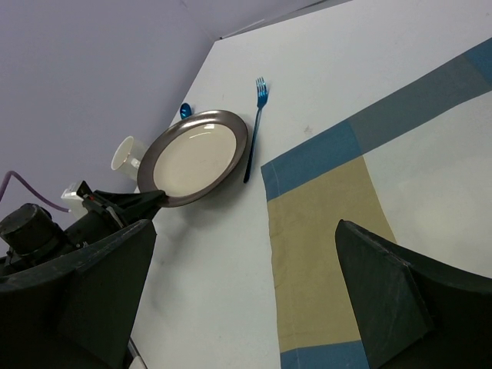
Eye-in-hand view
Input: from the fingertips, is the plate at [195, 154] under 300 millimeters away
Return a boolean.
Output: false
